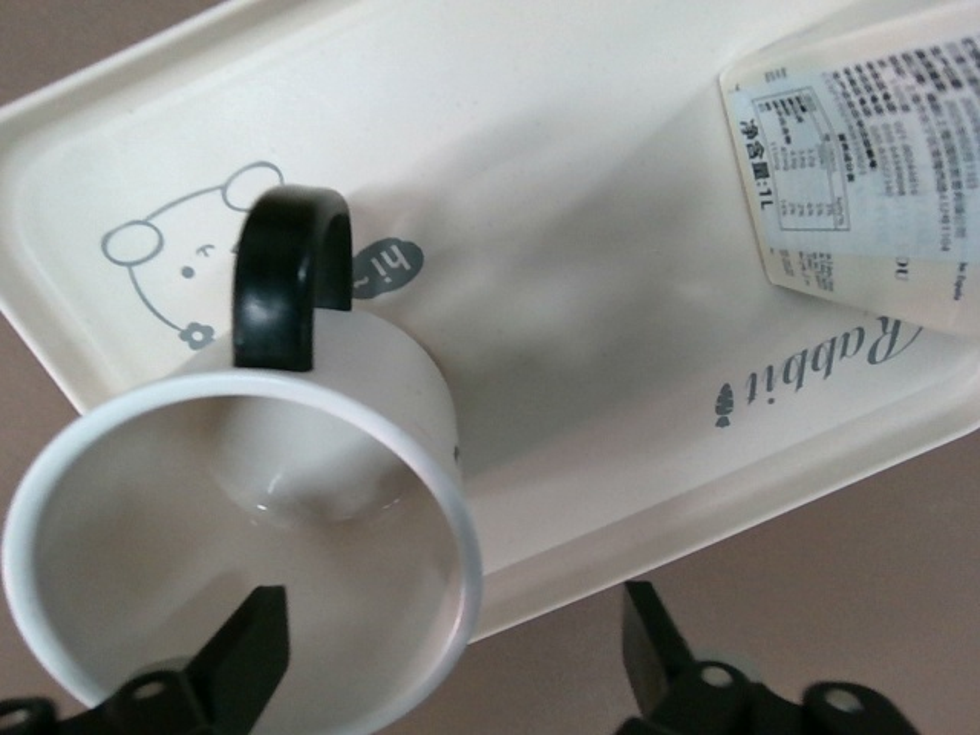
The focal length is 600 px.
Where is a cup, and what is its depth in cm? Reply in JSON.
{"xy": [291, 463], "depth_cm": 19.7}
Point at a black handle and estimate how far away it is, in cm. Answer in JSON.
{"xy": [294, 267], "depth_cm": 11.7}
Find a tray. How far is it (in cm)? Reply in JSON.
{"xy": [529, 156], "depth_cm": 18.3}
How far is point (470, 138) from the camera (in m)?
0.179
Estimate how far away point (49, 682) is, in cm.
22.9
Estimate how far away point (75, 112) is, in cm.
16.7
